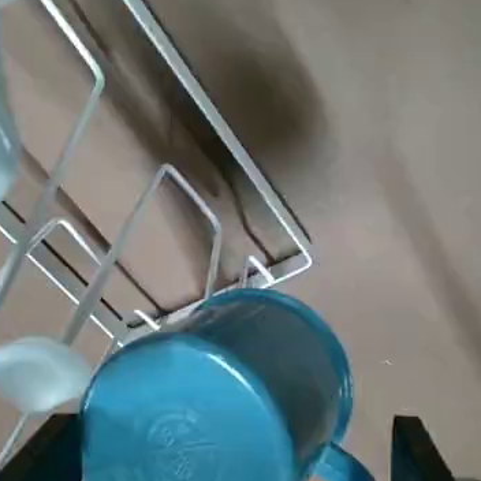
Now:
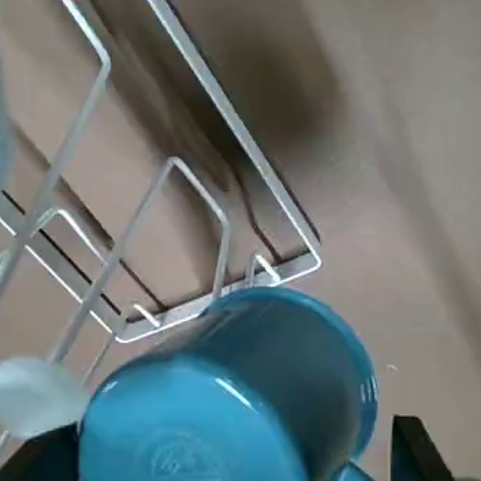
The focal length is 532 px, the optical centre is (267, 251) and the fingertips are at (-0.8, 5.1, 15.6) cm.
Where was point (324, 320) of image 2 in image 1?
[307, 320]
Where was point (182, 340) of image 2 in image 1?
[177, 328]
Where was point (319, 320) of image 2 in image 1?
[302, 320]
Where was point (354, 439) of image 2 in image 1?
[336, 422]
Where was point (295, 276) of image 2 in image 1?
[287, 276]
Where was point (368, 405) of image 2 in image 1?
[346, 393]
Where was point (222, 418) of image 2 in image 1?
[215, 392]
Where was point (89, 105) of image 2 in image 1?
[84, 119]
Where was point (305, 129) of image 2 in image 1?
[291, 135]
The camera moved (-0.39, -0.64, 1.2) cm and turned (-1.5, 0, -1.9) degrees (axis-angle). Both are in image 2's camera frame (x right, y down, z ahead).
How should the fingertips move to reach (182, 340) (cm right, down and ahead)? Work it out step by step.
Match in image 1: (177, 328)
Lens distortion: small
Without the rotation = (177, 328) rotated by (1.5, 0, 1.9) degrees = (175, 311)
Parallax in y = 311 - 340 = -29 px
Pixels from centre = 311 - 251 = 60 px
Depth = (focal length * move down - pixels from centre * move ahead) / parallax = (532 * (-0.64) - 60 * 1.2) / (-29) = (-340.48 - 72) / (-29) = -412.48 / (-29) = 14.2 cm
Right of the camera = (x - centre x) * depth / focal length = (182 - 267) * 14.2 / 532 = -2.3 cm
Down from the camera = (y - centre y) * depth / focal length = (340 - 251) * 14.2 / 532 = 2.4 cm
Offset = (right, down, depth) - fingertips = (-2.3, 2.4, 14.2) - (-0.8, 5.1, 15.6) = (-1.5, -2.7, -1.4) cm
Between the fingers? no
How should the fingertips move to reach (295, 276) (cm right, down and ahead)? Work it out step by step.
Match in image 1: (287, 276)
Lens distortion: small
Without the rotation = (287, 276) rotated by (1.5, 0, 1.9) degrees = (286, 263)
Parallax in y = 263 - 276 = -13 px
Pixels from centre = 263 - 251 = 12 px
Depth = (focal length * move down - pixels from centre * move ahead) / parallax = (532 * (-0.64) - 12 * 1.2) / (-13) = (-340.48 - 14.4) / (-13) = -354.88 / (-13) = 27.3 cm
Right of the camera = (x - centre x) * depth / focal length = (295 - 267) * 27.3 / 532 = 1.4 cm
Down from the camera = (y - centre y) * depth / focal length = (276 - 251) * 27.3 / 532 = 1.3 cm
Offset = (right, down, depth) - fingertips = (1.4, 1.3, 27.3) - (-0.8, 5.1, 15.6) = (2.2, -3.8, 11.7) cm
Between the fingers? no
